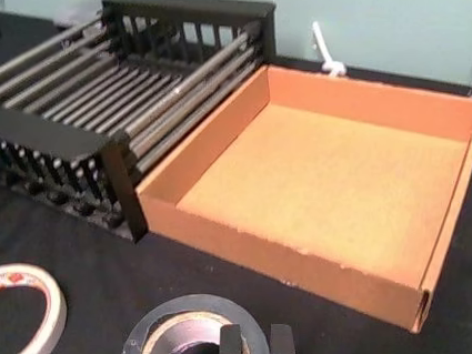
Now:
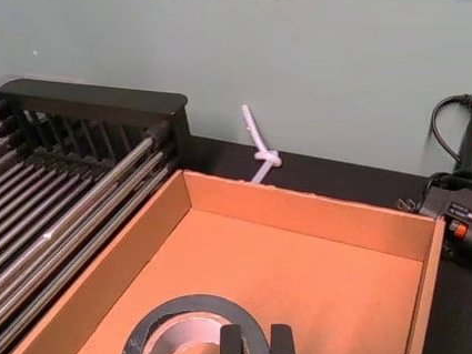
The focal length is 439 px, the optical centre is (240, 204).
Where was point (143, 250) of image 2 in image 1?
[234, 126]
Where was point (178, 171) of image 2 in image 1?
[263, 66]
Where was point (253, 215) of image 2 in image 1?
[324, 107]
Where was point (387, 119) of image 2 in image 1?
[443, 32]
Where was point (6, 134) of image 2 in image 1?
[107, 39]
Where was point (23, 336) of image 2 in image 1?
[153, 168]
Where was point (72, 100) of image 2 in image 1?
[173, 5]
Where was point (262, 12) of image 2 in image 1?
out of view
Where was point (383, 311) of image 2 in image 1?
[434, 172]
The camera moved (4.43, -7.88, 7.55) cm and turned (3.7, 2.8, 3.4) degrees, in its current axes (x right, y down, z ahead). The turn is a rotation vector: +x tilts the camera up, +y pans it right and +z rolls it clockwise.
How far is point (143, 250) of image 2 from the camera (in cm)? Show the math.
In image 1: (234, 126)
Lens distortion: small
Corrected for the turn = (234, 126) rotated by (-3.7, -2.8, -3.4) degrees = (209, 156)
Disparity in y = 156 - 250 = -94 px
Pixels from centre = 156 - 204 = -48 px
Depth = (focal length × move down - pixels from centre × move ahead) / disparity = (439 × (-7.88) - (-48) × 7.55) / (-94) = (-3459.32 - (-362.4)) / (-94) = -3096.92 / (-94) = 32.9 cm
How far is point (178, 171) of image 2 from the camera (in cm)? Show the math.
In image 1: (263, 66)
Lens distortion: small
Corrected for the turn = (263, 66) rotated by (-3.7, -2.8, -3.4) degrees = (234, 96)
Disparity in y = 96 - 171 = -75 px
Pixels from centre = 96 - 204 = -108 px
Depth = (focal length × move down - pixels from centre × move ahead) / disparity = (439 × (-7.88) - (-108) × 7.55) / (-75) = (-3459.32 - (-815.4)) / (-75) = -2643.92 / (-75) = 35.3 cm
